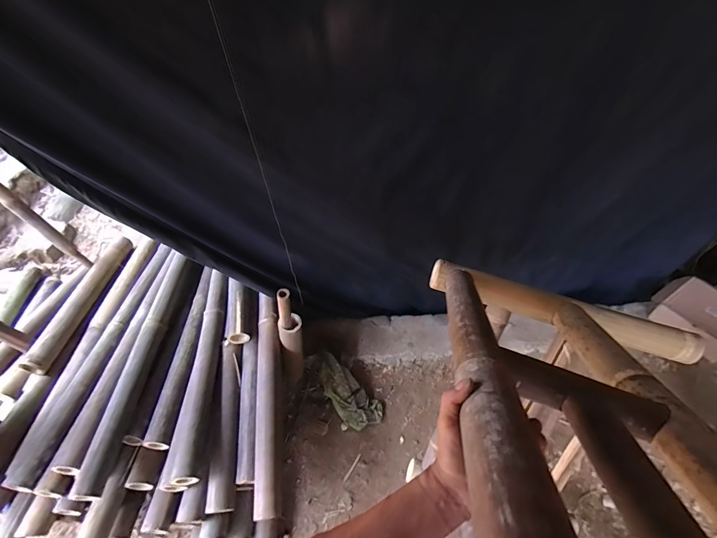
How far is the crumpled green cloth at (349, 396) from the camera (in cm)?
140.3
